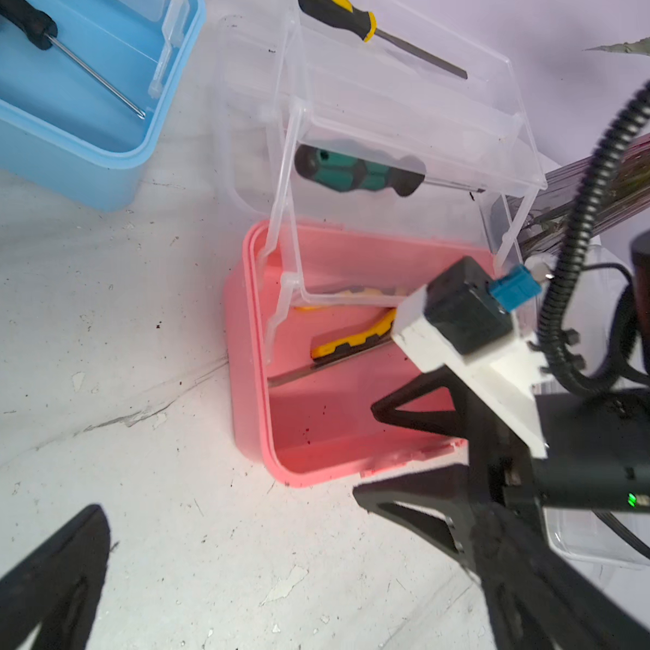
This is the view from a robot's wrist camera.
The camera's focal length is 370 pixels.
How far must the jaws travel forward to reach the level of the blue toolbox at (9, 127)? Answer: 15.5 centimetres or so.
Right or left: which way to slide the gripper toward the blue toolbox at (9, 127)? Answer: From what I can see, left.
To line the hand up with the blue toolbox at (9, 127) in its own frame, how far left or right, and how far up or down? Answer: Go 15.4 centimetres to the left and 8.5 centimetres up.
